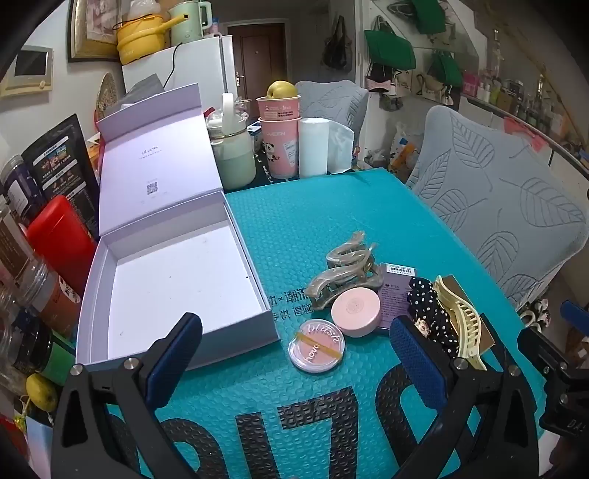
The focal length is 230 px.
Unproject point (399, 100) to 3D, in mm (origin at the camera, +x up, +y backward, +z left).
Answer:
(1377, -1578, -982)

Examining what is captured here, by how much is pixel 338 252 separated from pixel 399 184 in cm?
26.7

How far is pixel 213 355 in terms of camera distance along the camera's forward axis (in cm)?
18.7

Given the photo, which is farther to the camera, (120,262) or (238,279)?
(120,262)

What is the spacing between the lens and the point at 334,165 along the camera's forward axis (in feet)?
1.45

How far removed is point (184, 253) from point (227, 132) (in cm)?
22.3

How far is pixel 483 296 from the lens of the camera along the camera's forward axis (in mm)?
222

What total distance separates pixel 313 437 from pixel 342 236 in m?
0.26

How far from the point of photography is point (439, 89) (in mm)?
1476

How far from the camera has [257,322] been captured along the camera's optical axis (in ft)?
0.59

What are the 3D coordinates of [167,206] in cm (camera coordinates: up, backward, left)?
(6.5, -29.6, 18.8)

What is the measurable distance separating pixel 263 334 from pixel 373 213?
0.858 feet

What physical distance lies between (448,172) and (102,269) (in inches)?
26.03

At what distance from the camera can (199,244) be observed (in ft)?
1.04

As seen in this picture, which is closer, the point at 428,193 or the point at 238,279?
the point at 238,279

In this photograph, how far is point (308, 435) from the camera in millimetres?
145

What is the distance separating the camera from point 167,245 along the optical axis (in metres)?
0.32

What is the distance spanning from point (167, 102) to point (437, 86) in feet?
7.98

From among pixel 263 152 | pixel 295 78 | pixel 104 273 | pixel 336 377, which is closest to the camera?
pixel 336 377

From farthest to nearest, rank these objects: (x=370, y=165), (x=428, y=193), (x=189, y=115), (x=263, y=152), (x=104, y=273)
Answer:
(x=370, y=165) > (x=263, y=152) > (x=428, y=193) > (x=189, y=115) > (x=104, y=273)

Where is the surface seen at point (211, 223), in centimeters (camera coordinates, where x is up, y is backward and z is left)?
(4.1, -34.6, 13.2)

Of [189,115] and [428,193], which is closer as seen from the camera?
[189,115]

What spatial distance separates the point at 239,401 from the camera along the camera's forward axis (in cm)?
16.9
